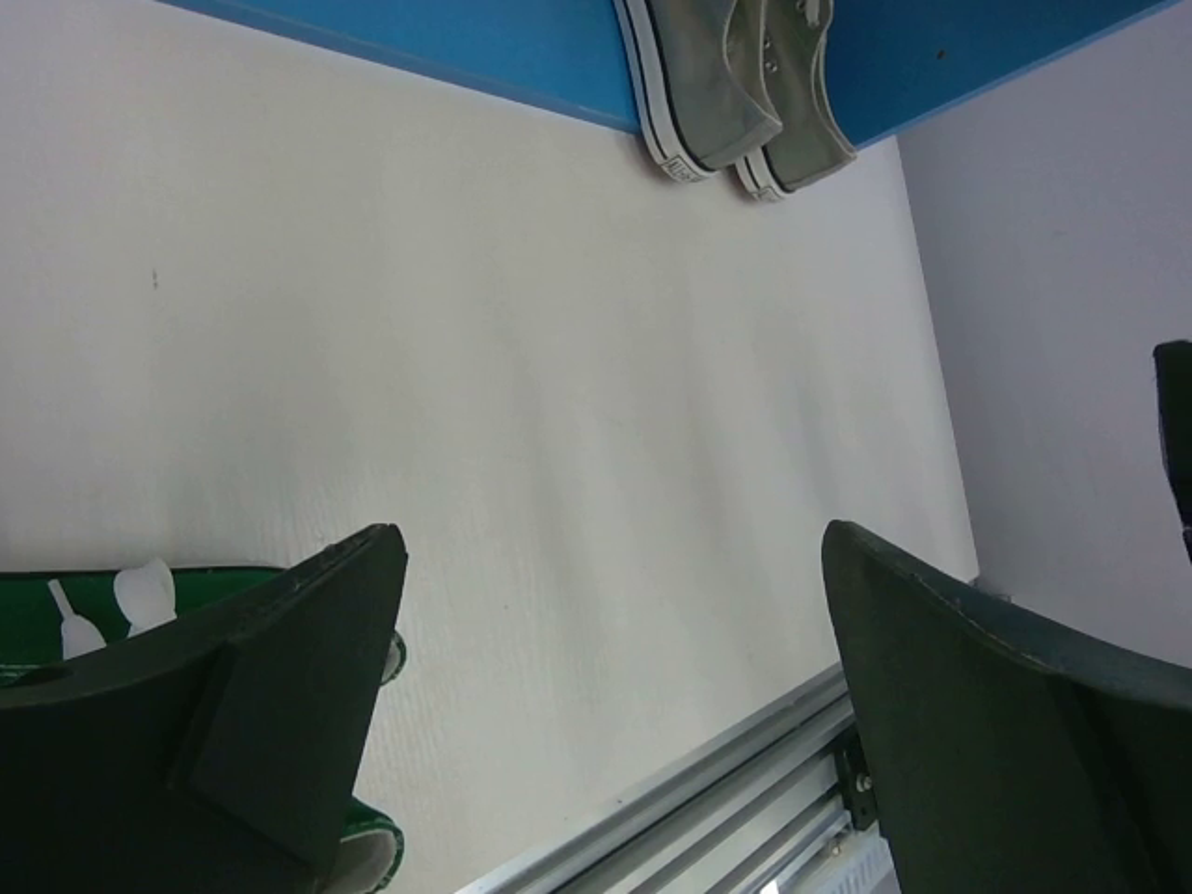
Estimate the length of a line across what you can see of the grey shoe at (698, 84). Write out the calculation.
Actual size ≈ 8.1 cm
Edges: (635, 93), (762, 76)
Size in pixels = √((762 − 635)² + (93 − 76)²) = 128 px
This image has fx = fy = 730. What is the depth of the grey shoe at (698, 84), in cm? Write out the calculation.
Depth = focal length × actual size / size in pixels = 730 × 8.1 / 128 = 46.2 cm
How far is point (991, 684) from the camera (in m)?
0.077
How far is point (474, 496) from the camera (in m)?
0.354
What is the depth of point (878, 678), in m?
0.114
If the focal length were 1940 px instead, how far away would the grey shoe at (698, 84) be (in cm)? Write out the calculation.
Depth = focal length × actual size / size in pixels = 1940 × 8.1 / 128 = 122.8 cm
